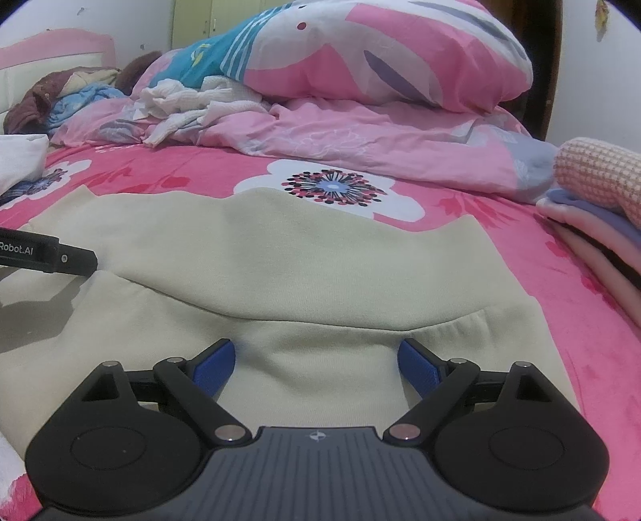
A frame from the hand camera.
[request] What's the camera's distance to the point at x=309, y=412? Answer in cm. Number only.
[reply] 12.1
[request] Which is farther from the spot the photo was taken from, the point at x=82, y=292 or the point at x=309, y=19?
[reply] point at x=309, y=19
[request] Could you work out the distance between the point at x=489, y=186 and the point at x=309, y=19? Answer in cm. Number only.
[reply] 50.4
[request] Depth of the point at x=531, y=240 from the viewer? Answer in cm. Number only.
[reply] 33.3
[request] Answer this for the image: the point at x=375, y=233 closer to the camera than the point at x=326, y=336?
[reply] nope
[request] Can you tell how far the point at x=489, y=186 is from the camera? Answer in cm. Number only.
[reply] 42.8
